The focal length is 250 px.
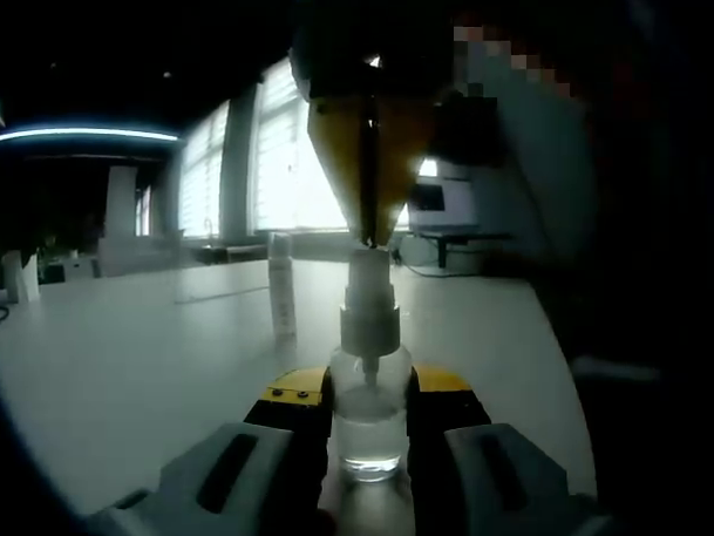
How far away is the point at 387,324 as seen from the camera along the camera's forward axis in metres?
0.083

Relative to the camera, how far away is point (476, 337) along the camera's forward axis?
25.5 cm

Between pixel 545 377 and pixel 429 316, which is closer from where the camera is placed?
pixel 545 377

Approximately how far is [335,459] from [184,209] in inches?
160.13

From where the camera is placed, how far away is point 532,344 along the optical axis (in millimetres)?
211

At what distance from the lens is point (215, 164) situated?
2.569 meters

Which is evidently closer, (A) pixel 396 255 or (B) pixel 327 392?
(B) pixel 327 392

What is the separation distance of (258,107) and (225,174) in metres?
0.837

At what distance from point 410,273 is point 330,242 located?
1033 mm

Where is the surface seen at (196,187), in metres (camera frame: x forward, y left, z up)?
(2.854, 2.245, 1.121)

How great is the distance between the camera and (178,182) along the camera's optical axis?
3.120m

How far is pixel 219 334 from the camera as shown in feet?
0.907

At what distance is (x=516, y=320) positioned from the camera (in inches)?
11.25

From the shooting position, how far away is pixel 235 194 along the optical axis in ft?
7.612

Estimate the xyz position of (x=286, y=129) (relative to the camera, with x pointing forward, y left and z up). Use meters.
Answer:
(1.886, 0.609, 1.203)

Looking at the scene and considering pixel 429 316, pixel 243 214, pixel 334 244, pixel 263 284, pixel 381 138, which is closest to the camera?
pixel 381 138

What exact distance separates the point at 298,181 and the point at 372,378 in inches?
77.34

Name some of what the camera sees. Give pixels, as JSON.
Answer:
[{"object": "clear pump bottle", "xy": [368, 416]}]
